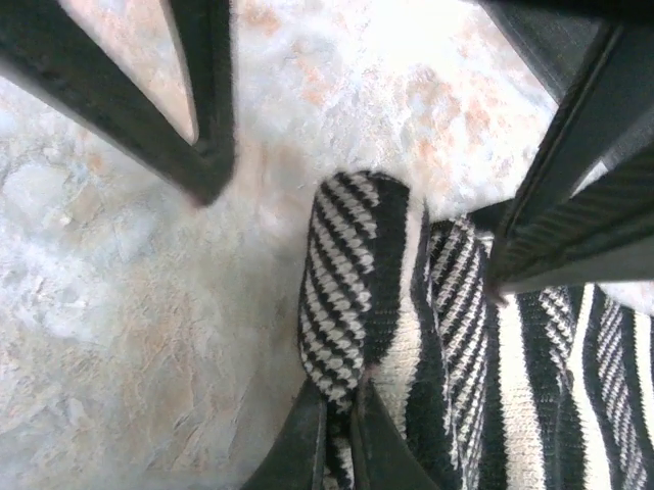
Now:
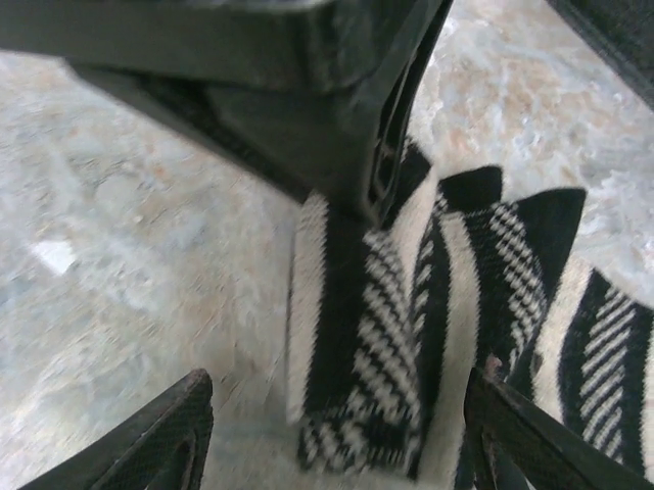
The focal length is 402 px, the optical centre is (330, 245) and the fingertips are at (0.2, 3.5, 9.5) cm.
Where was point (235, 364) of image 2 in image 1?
[193, 404]
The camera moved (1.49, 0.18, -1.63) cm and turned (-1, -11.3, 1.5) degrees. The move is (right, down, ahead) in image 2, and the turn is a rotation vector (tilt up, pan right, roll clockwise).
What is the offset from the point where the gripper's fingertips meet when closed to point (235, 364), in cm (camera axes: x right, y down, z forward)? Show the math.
Same point in image 1: (193, 404)
Lens distortion: small
Without the rotation = (193, 404) rotated by (1, 11.3, -1.5) degrees = (281, 391)
Shift in x = 281 - 235 = 46 px
Pixels from centre = 281 - 330 = -49 px
Depth = (focal length * move right - pixels from centre * move ahead) / shift = (402 * 1.49 - (-49) * (-1.63)) / 46 = (598.98 - 79.87) / 46 = 519.11 / 46 = 11.3 cm
Right of the camera = (x - centre x) * depth / focal length = (235 - 330) * 11.3 / 402 = -2.7 cm
Down from the camera = (y - centre y) * depth / focal length = (364 - 245) * 11.3 / 402 = 3.3 cm
From the fingertips = (right, down, depth) - fingertips = (-2.7, 3.3, 11.3) - (0.2, 3.5, 9.5) = (-2.9, -0.2, 1.8) cm
Between the fingers? no
